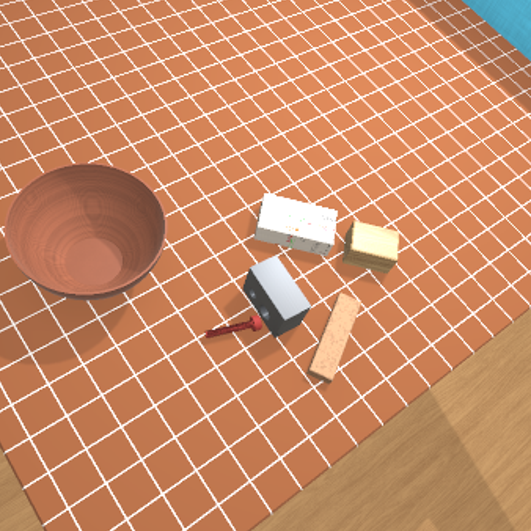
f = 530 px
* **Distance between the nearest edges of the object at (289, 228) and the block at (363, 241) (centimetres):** 1.8 cm
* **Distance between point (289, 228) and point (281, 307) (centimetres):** 10.5 cm
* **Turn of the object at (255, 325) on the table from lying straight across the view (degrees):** 19°
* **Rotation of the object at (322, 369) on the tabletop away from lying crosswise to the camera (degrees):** 67°
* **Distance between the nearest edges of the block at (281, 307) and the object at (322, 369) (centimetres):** 2.4 cm
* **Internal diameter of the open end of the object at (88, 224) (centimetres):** 13.6 cm
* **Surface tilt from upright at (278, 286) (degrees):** 90°
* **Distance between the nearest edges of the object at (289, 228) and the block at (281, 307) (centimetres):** 4.2 cm
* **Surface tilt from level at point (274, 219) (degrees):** 0°
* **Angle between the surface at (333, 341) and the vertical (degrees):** 90°
